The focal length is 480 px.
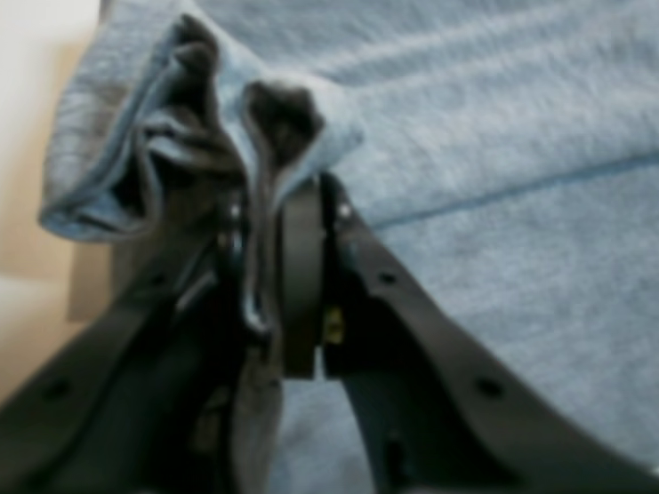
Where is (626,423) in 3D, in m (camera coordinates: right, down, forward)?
(0.091, 0.054, 0.161)

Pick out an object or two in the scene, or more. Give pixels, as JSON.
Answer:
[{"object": "t-shirt", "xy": [544, 171]}]

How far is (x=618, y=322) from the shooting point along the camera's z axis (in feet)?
0.538

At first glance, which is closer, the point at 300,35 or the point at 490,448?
the point at 490,448

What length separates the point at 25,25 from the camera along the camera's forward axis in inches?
7.37

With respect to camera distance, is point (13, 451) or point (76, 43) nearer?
point (13, 451)

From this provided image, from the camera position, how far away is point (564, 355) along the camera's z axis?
0.525ft

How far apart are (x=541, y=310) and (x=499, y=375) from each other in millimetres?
103

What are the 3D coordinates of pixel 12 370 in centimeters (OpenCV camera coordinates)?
(-11.4, 4.5, 16.4)

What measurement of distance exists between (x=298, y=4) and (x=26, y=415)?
15.3cm

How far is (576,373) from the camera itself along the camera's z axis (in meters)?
0.160

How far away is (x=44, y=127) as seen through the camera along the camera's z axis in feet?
0.593

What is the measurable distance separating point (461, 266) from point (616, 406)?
2.50 inches

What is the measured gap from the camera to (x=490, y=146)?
16.0 centimetres

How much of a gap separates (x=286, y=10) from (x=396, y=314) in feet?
0.422

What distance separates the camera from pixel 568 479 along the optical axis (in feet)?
0.173

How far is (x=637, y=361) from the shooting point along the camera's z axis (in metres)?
0.163
